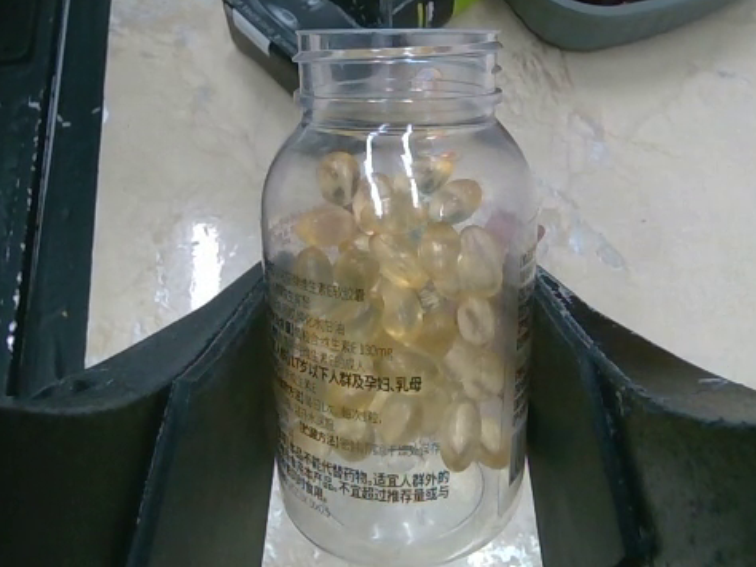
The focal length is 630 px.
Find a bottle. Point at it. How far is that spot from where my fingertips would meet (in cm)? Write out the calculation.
Where the fingertips would meet: at (402, 272), depth: about 14.9 cm
Bottle: at (401, 211), depth: about 9.8 cm
Ahead = object depth - fingertip depth = 9.8 - 14.9 = -5.1 cm
Right of the fingertips: about 0.0 cm
Down from the fingertips: about -1.6 cm
Total distance = sqrt(ahead^2 + right^2 + down^2) = sqrt((-5.1)^2 + 0.0^2 + (-1.6)^2) = 5.3 cm
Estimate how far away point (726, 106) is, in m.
0.47
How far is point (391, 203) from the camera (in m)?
0.10
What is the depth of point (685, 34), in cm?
50.1
